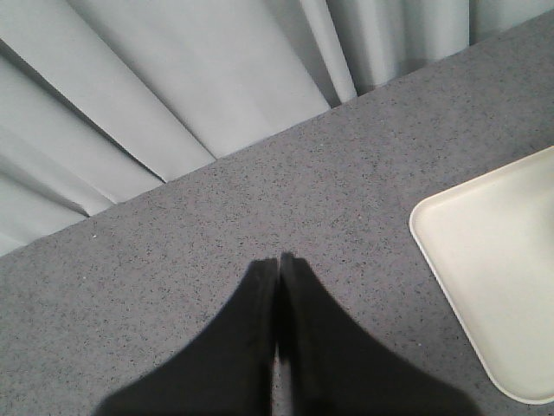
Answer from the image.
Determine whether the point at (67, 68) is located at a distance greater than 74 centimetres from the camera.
no
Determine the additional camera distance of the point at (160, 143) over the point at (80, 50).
about 13 centimetres
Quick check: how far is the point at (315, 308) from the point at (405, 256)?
about 41 centimetres
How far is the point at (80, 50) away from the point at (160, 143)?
about 16 centimetres
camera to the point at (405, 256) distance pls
about 47 centimetres
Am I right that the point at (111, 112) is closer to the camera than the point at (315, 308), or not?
no
